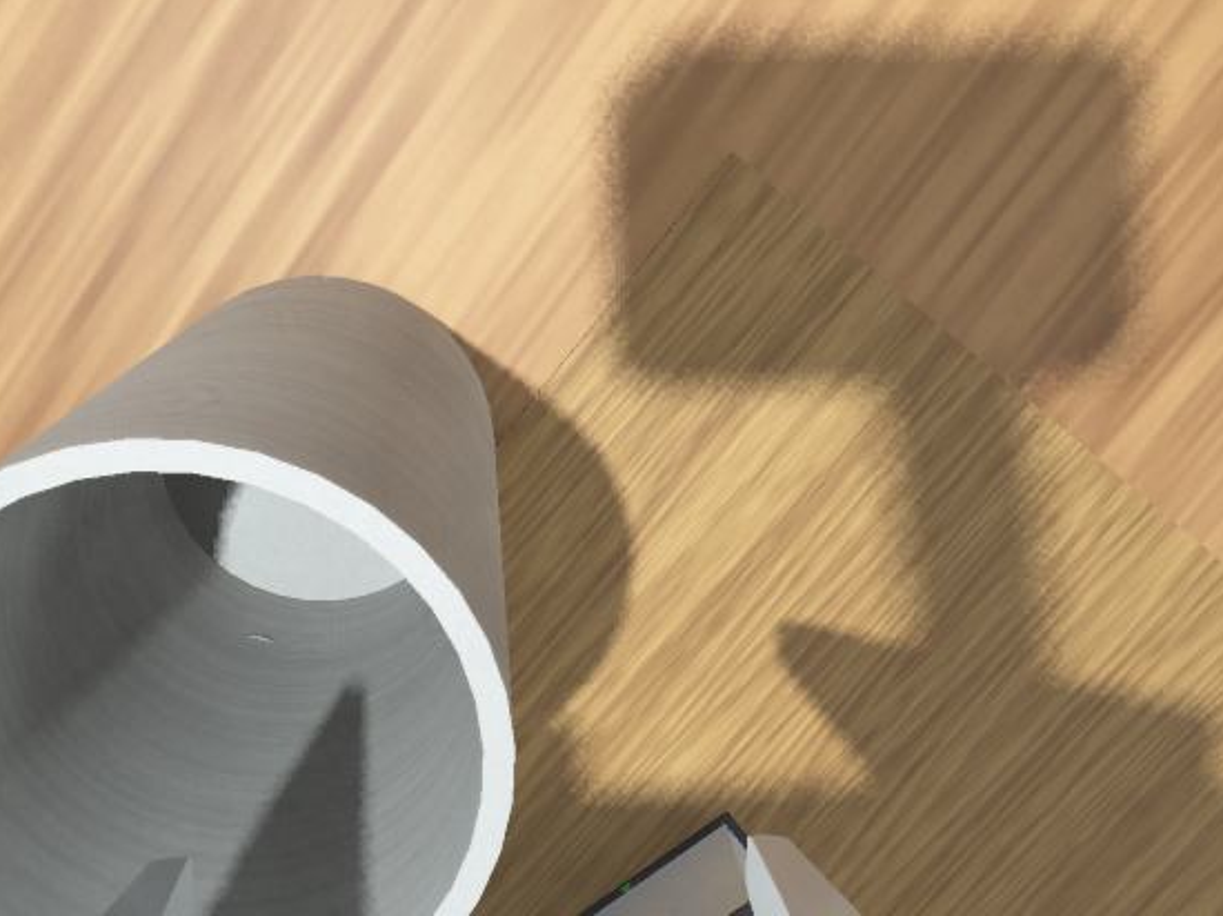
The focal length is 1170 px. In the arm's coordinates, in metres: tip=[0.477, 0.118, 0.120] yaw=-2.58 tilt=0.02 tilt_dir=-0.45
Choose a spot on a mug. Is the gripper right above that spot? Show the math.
Mug: at (199, 639)
Spot straight below the gripper: (473, 515)
Gap right in the picture ≈ -0.046 m
Gap up in the picture ≈ -0.009 m
Picture right, in the arm's axes = (cos(yaw), sin(yaw)) = (cos(-2.58), sin(-2.58)) = (-0.846, -0.533)
Picture up, in the arm's axes = (-sin(yaw), cos(yaw)) = (0.533, -0.846)
Move = gap right × picture right + gap up × picture up = -0.046 × (-0.846, -0.533) + (-0.009) × (0.533, -0.846) = (0.034, 0.032) m
Target = tip + move = (0.477, 0.118) + (0.034, 0.032) = (0.511, 0.150) m
Length of the move = √(0.034² + 0.032²) = 0.047 m
Lined up (within 0.02 m)? 0.047 ≥ 0.02, so no
